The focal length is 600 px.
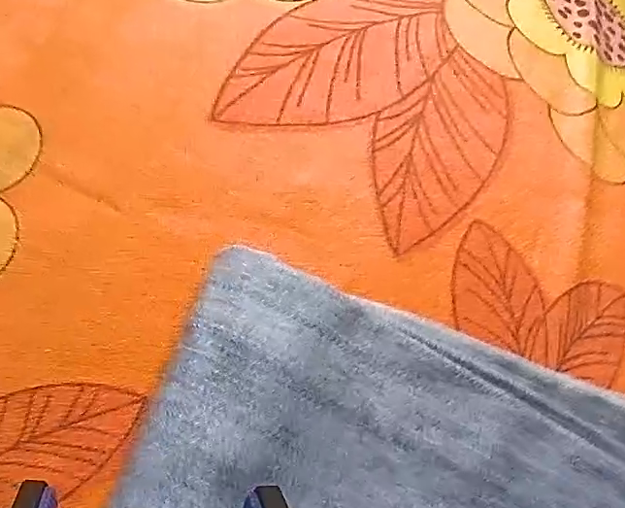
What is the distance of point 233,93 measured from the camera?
0.181 meters

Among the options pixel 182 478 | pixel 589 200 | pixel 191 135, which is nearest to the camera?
pixel 182 478

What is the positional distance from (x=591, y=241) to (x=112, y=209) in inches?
6.28

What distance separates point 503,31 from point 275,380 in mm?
173

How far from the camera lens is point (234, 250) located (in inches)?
6.00

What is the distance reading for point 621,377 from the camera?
0.589 ft

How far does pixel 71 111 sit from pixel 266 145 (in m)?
0.060

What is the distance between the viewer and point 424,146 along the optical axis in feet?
0.623

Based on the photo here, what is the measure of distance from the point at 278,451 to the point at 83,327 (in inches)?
2.32

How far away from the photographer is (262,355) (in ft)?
0.463

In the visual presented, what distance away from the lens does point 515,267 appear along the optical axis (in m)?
0.182

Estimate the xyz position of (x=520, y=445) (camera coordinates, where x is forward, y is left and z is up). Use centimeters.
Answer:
(14.7, -5.8, -4.7)

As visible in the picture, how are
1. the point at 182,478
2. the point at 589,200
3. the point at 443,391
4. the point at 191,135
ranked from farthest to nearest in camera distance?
the point at 589,200 > the point at 191,135 > the point at 443,391 > the point at 182,478

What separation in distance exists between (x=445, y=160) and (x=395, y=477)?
3.98 inches

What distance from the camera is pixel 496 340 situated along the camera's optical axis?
0.170m

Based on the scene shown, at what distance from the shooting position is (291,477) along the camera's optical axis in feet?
0.434

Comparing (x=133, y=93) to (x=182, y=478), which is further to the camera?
(x=133, y=93)

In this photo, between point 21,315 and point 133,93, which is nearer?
point 21,315

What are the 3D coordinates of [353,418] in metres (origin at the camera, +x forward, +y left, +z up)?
(0.140, -0.011, -0.039)

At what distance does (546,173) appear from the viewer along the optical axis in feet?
0.657

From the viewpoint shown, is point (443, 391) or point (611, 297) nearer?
point (443, 391)

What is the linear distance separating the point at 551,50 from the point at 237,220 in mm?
162

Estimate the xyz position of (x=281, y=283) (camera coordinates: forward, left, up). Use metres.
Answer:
(0.150, 0.008, -0.007)
